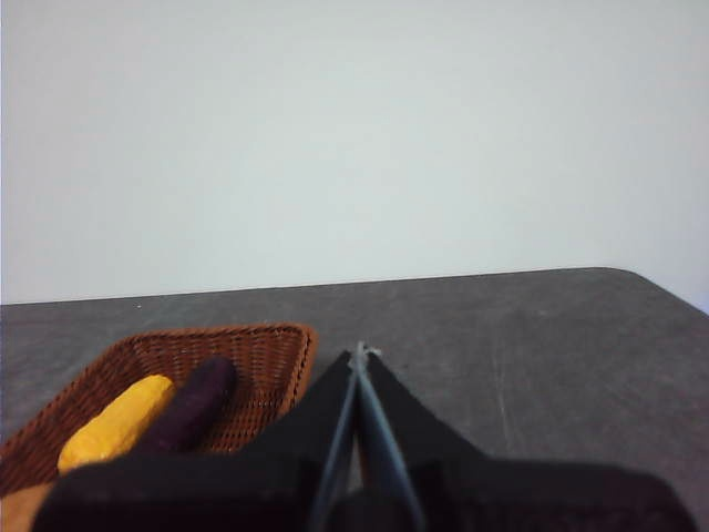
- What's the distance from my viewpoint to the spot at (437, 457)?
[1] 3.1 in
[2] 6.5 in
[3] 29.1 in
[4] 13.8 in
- 1
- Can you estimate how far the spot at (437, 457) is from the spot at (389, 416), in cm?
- 1.6 cm
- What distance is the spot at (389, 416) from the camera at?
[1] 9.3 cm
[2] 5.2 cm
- 1
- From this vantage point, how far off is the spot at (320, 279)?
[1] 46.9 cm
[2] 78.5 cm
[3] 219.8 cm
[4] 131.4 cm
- 2
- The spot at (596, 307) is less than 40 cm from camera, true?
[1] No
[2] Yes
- 1
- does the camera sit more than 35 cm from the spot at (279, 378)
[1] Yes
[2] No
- 1
